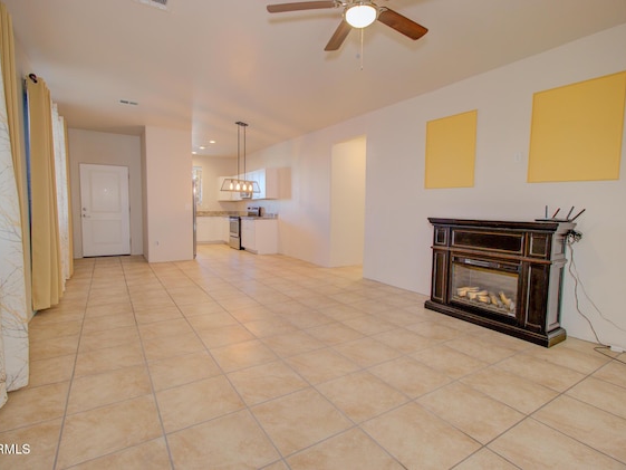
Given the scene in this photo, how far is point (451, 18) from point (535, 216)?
2.09m

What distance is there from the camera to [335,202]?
6.28 m

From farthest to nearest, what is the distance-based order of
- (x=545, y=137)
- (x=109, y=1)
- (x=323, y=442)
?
(x=545, y=137)
(x=109, y=1)
(x=323, y=442)

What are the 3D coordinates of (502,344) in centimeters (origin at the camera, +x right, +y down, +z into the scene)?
(175, 101, 297)

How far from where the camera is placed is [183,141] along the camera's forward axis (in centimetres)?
679

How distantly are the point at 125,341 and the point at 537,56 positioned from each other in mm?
4886

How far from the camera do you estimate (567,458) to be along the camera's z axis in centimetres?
164

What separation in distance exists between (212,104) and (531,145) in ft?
14.1

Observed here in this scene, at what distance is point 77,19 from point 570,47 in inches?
179

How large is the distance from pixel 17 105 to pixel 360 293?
4313 mm

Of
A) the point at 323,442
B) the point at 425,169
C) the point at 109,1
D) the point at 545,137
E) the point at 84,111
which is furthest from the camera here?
the point at 84,111

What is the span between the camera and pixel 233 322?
3.40m

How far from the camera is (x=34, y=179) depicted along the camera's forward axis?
329 centimetres

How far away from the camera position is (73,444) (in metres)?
1.64

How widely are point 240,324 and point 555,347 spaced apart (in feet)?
9.81

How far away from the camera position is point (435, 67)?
357 centimetres

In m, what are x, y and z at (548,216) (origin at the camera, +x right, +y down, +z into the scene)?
(2.37, -0.19, 3.24)

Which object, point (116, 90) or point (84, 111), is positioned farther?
point (84, 111)

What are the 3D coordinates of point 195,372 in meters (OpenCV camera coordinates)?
(-0.88, 1.03, 2.38)

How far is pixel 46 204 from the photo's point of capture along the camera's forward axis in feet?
11.2

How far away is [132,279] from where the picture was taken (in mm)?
5204

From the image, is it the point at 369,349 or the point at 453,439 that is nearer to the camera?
the point at 453,439
